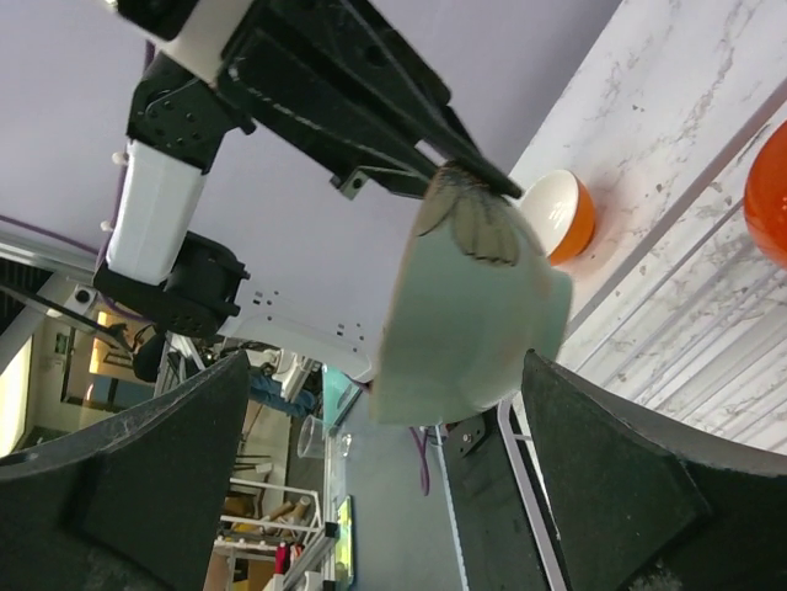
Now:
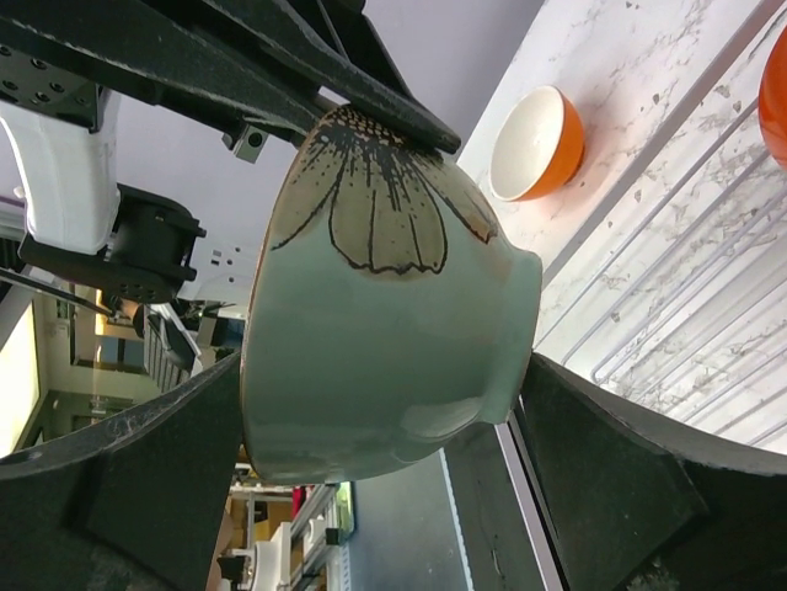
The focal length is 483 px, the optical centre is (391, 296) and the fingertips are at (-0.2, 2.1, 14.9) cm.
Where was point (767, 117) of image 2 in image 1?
[751, 213]
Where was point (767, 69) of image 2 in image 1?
[749, 178]
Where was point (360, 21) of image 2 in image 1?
[448, 110]
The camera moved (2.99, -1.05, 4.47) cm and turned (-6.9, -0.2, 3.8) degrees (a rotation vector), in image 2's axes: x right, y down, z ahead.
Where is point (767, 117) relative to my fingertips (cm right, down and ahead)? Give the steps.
Same point in image 1: (751, 213)
Lens distortion: small, but there's too little parallax to triangulate reliably
Estimated depth ≈ 21.8 cm
Right of the camera ≈ 17.2 cm
Down from the camera ≈ -8.2 cm
From the fingertips = (right, down, depth) − fingertips = (17.2, -8.2, 21.8) − (-0.2, 2.1, 14.9) = (17.4, -10.3, 6.9) cm
Is that point where the fingertips would close? no
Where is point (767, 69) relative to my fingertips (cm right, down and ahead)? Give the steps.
Same point in image 1: (749, 178)
Lens distortion: small
Corrected for the turn = (749, 178) rotated by (6.9, 0.2, -3.8) degrees = (755, 89)
Disparity in y = 89 − 69 = 20 px
Pixels from centre = 89 − 296 = -207 px
Depth = (focal length × move down − pixels from centre × move ahead) / disparity = (483 × (-1.05) − (-207) × 4.47) / 20 = (-507.15 − (-925.29)) / 20 = 418.14 / 20 = 20.9 cm
Right of the camera ≈ 16.5 cm
Down from the camera ≈ -9.9 cm
From the fingertips = (right, down, depth) − fingertips = (16.5, -9.9, 20.9) − (-0.2, 2.1, 14.9) = (16.7, -12.0, 6.0) cm
Is that point where the fingertips would close? no
